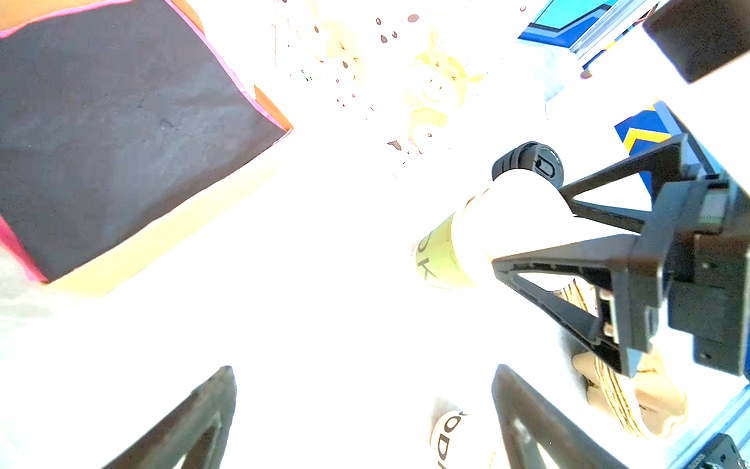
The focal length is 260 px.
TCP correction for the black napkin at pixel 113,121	Left 20.9 cm; up 6.5 cm.
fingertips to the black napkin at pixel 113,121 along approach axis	17.0 cm.
